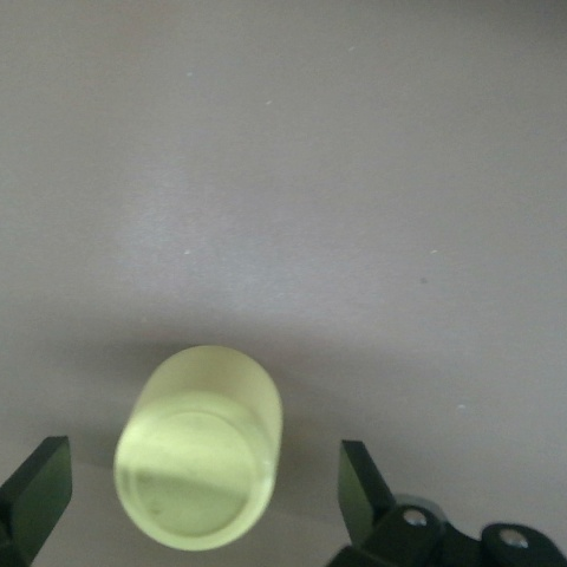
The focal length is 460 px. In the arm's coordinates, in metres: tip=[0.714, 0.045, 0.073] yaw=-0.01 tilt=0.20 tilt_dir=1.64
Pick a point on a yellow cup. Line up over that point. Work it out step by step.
Yellow cup: at (201, 437)
Going straight down, the gripper lands at: (209, 451)
Offset right in the image ≈ -0.001 m
Offset up in the image ≈ 0.009 m
Image right, in the arm's axes = (cos(yaw), sin(yaw)) = (cos(-0.01), sin(-0.01)) = (1.000, -0.010)
Image up, in the arm's axes = (-sin(yaw), cos(yaw)) = (0.010, 1.000)
Move = offset right × image right + offset up × image up = -0.001 × (1.000, -0.010) + 0.009 × (0.010, 1.000) = (-0.001, 0.009) m
Target = tip + move = (0.714, 0.045) + (-0.001, 0.009) = (0.713, 0.054) m
Length of the move = √((-0.001)² + 0.009²) = 0.009 m
Lined up to begin with (within 0.02 m)? 0.009 < 0.02, so yes
